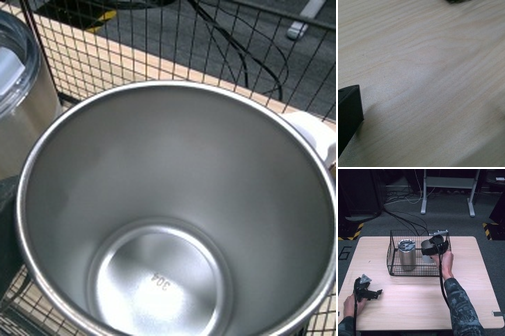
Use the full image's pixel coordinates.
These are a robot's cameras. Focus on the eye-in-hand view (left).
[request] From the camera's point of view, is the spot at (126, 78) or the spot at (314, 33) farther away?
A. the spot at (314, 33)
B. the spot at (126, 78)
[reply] A
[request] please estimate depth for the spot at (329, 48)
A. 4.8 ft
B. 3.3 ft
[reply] A
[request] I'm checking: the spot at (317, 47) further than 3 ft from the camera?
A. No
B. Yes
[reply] B
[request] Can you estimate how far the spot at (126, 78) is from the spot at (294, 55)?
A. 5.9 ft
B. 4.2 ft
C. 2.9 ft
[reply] B
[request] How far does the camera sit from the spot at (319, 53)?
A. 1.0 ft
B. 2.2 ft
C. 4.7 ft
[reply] C
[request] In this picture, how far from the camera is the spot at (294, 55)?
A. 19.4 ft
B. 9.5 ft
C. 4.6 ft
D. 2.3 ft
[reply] C
